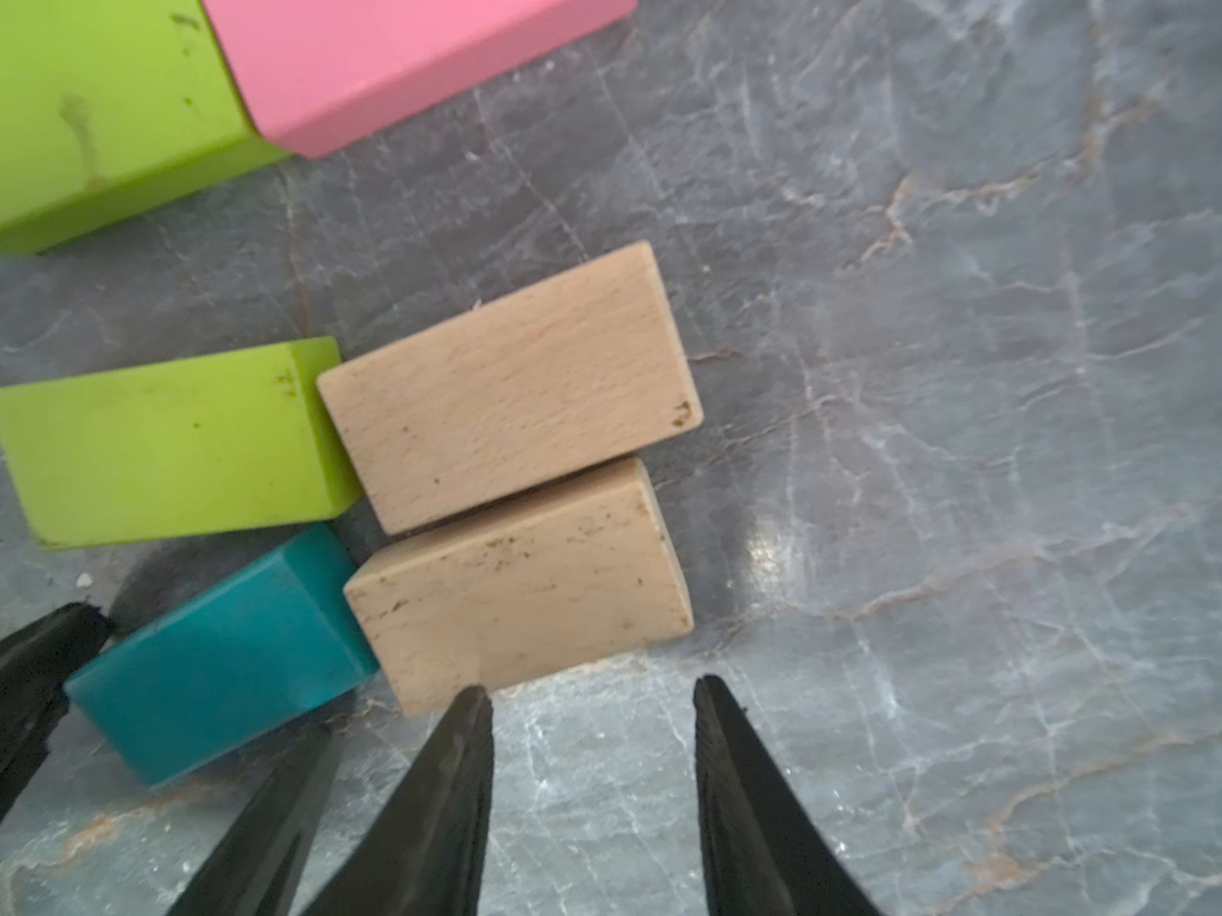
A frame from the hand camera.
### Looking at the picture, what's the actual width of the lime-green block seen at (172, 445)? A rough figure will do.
30 mm

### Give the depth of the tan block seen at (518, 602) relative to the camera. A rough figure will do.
98 mm

